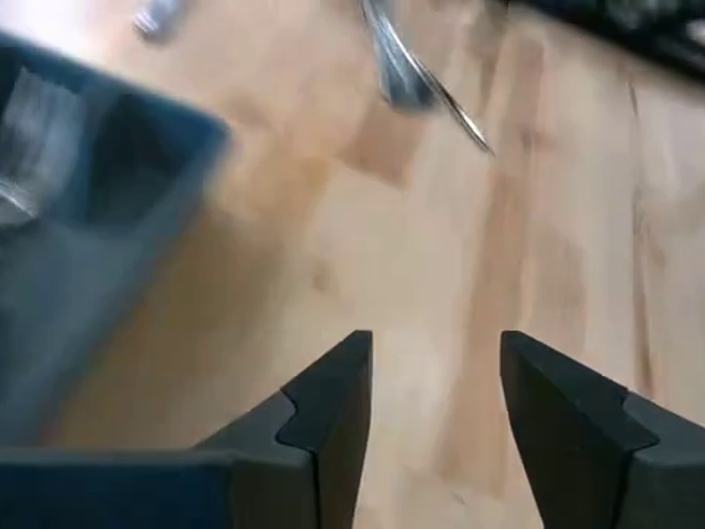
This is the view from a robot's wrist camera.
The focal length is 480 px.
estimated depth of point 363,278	255 mm
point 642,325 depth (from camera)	282 mm
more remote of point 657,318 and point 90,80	point 657,318
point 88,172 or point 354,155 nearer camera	point 88,172
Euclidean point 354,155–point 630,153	248 mm
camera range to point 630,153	384 mm
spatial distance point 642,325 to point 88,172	316 mm
